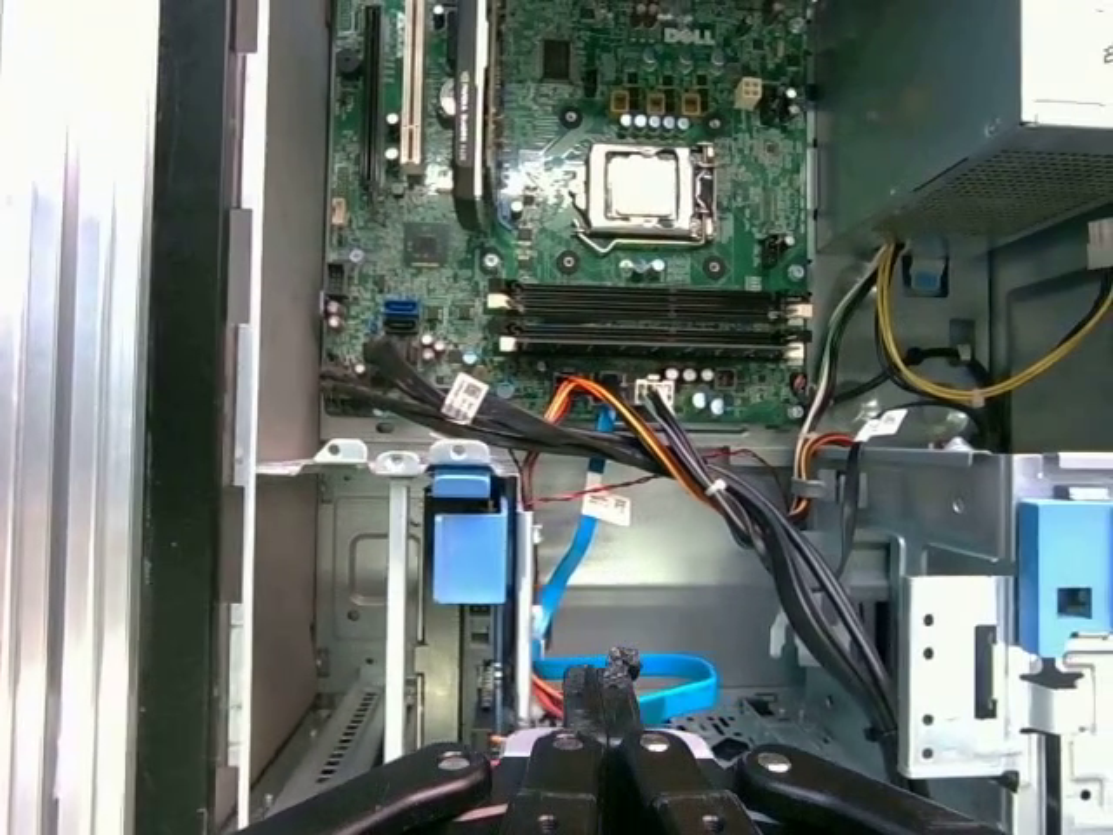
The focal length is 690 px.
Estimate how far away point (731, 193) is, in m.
0.353
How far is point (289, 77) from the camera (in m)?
0.279
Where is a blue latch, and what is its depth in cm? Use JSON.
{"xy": [1065, 538], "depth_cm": 20.0}
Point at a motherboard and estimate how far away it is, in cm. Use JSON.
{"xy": [566, 178], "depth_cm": 34.7}
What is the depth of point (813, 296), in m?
0.365
